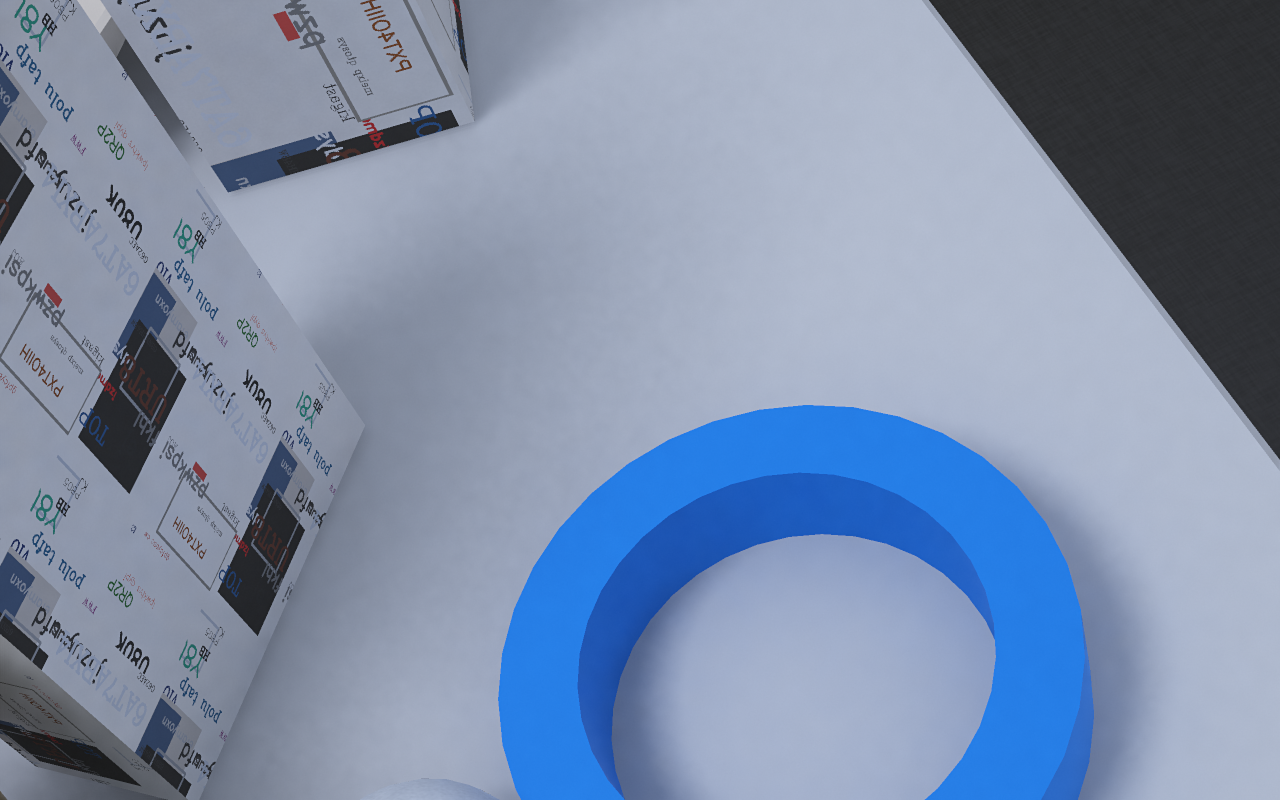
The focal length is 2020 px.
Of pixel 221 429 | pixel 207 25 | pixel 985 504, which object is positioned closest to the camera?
pixel 985 504

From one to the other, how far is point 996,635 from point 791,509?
55 millimetres

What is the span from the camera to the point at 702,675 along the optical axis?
1.281 feet

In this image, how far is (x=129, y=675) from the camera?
37.5cm

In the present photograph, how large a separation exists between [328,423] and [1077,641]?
0.167 metres

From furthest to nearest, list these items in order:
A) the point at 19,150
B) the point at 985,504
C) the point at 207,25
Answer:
the point at 207,25, the point at 985,504, the point at 19,150

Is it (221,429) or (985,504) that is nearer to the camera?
(985,504)

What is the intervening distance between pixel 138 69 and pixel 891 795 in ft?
0.939

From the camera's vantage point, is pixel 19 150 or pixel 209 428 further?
pixel 209 428

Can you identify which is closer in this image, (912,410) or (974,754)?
(974,754)

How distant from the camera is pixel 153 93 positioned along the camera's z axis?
521 mm

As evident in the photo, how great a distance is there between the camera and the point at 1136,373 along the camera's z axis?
1.321 feet

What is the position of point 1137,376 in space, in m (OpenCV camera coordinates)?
(0.099, -0.005, 0.402)

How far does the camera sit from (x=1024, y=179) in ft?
1.430

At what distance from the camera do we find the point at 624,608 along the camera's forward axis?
0.389 metres

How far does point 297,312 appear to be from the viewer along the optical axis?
18.41 inches

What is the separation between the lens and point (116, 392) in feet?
1.180

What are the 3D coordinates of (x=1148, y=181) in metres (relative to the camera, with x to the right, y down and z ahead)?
(0.327, -0.141, 1.300)

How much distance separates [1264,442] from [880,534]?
0.076m

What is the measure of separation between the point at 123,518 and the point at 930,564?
0.152 metres

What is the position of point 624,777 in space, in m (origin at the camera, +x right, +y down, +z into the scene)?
(-0.003, 0.072, 0.383)

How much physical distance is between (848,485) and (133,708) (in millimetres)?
140

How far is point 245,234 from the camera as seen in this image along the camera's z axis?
1.592 ft
